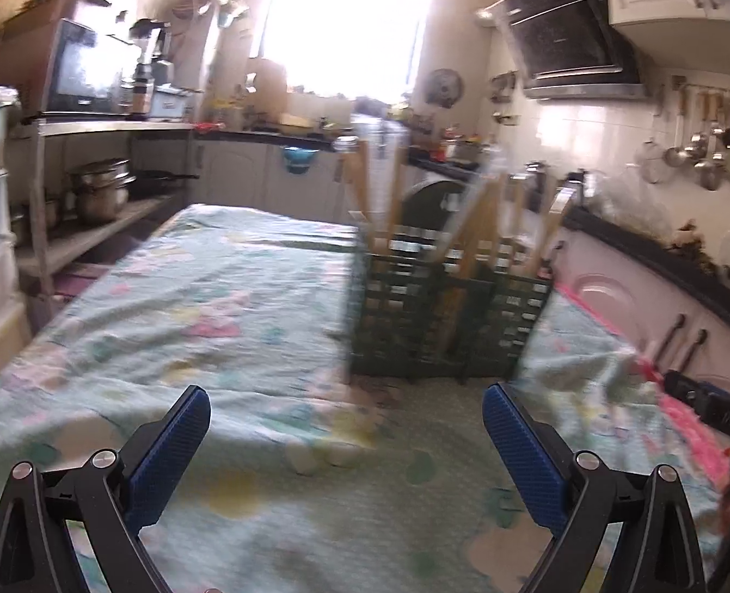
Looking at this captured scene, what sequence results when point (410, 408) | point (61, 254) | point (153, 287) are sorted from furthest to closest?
point (61, 254), point (153, 287), point (410, 408)

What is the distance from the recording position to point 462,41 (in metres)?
1.89

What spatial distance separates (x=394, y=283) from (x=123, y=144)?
1.87 metres

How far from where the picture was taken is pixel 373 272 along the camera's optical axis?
0.758 feet

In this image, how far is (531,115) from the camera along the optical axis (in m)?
1.58

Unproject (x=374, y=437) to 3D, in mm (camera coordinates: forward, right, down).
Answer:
(213, 8, 95)

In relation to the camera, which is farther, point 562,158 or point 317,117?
point 317,117

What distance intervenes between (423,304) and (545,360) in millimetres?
199

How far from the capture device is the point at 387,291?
0.24m

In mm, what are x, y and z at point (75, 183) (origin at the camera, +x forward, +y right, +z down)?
(748, -940, -382)

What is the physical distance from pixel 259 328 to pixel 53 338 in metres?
0.21

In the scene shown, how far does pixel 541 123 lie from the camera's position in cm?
150.3

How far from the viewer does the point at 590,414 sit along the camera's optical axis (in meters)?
0.26

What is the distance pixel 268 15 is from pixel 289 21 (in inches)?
6.55

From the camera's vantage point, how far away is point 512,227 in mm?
309

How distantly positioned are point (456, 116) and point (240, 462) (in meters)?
2.51

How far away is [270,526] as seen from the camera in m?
0.14

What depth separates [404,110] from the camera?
201.6 cm

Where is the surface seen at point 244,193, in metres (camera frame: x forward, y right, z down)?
(1.667, -0.643, -0.556)

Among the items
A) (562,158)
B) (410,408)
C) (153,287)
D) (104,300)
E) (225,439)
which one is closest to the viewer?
(225,439)

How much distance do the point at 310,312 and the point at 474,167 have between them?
125.1cm

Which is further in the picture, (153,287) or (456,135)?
(456,135)

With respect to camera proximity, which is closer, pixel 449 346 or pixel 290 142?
pixel 449 346
